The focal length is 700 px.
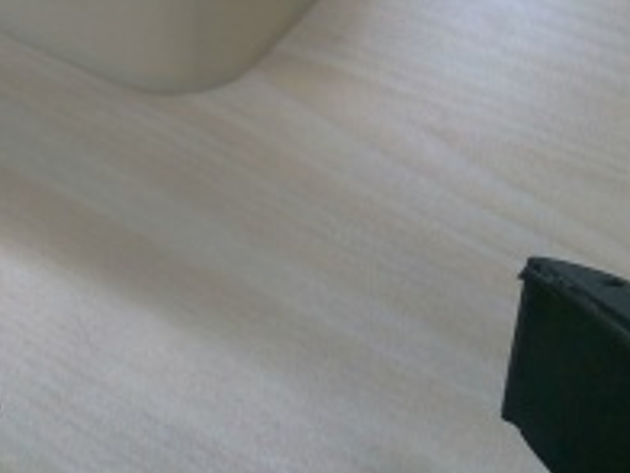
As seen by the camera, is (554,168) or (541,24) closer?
(554,168)

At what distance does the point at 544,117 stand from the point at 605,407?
115 mm

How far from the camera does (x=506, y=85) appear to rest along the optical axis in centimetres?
19.2

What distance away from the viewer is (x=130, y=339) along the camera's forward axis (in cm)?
13.8

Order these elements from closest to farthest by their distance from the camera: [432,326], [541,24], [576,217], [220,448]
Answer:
1. [220,448]
2. [432,326]
3. [576,217]
4. [541,24]

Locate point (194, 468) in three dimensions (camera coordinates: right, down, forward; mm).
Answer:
(-22, 43, 126)

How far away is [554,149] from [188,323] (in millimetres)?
99

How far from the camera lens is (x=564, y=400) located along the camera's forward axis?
91mm

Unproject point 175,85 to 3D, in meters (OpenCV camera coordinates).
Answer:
(-0.036, -0.038, 0.173)

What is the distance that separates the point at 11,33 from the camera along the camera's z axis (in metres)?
0.181

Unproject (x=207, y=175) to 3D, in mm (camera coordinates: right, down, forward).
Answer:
(-26, -14, 164)

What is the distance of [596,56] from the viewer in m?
0.202

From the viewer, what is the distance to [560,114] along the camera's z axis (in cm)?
18.8

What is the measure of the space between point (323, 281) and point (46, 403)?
0.204 feet

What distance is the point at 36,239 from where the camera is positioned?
14.7 centimetres

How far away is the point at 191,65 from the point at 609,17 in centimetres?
12.0

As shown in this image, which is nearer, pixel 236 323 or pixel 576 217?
pixel 236 323

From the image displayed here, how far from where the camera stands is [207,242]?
0.502 ft

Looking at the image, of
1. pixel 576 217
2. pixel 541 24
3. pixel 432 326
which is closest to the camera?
pixel 432 326

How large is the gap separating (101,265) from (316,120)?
6.6 centimetres

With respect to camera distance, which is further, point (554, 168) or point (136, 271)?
point (554, 168)

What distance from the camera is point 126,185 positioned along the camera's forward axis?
0.522ft

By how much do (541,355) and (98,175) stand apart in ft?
0.349
